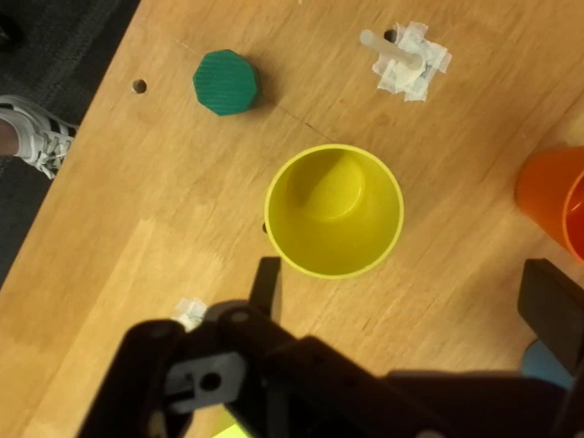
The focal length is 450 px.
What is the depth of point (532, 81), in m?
0.311
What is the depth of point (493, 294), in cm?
35.4
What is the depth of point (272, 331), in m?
0.109
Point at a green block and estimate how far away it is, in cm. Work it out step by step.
Position in the image: (225, 79)
Endpoints: (199, 65), (254, 102)
Apparent size = sqrt((254 - 199)^2 + (102 - 65)^2) = 66 px
Physical size ≈ 3.9 cm
Distance = focal length * physical size / apparent size = 450 * 3.9 / 66 = 26.6 cm
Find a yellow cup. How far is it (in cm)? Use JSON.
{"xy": [334, 201], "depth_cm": 33.0}
